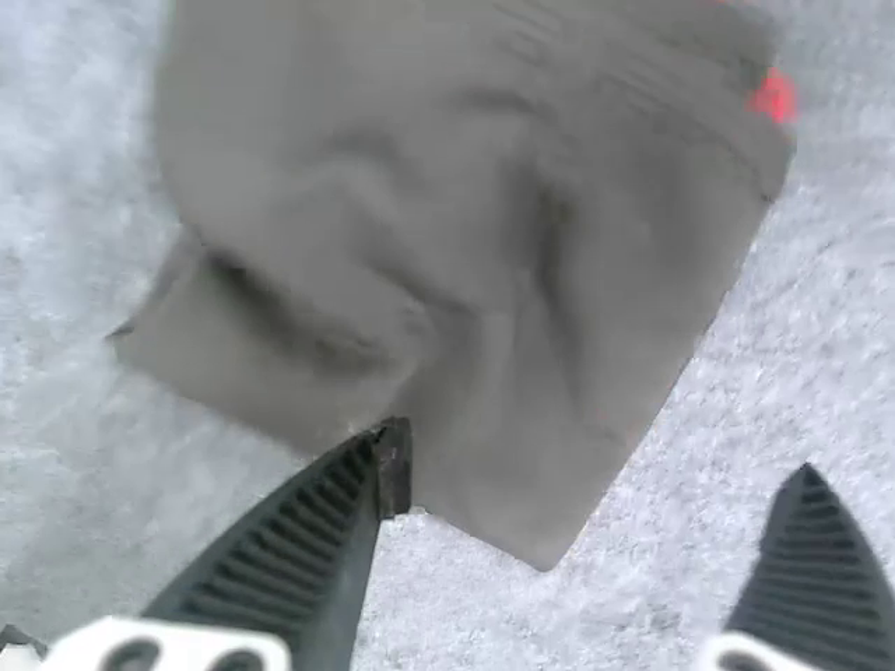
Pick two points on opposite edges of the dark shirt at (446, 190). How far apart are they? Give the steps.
Real size ≈ 19.9 cm
Opposite edges: (162, 51), (711, 319)
Size in pixels = √((711 - 162)² + (319 - 51)²) = 611 px
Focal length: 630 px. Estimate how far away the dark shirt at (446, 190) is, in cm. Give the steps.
Distance from the camera = focal length · real size / size in pixels = 630 · 19.9 / 611 = 20.5 cm
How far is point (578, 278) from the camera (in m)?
0.220
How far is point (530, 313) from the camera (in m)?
0.225
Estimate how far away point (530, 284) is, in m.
0.222
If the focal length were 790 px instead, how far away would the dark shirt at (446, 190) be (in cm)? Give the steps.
Distance from the camera = focal length · real size / size in pixels = 790 · 19.9 / 611 = 25.7 cm
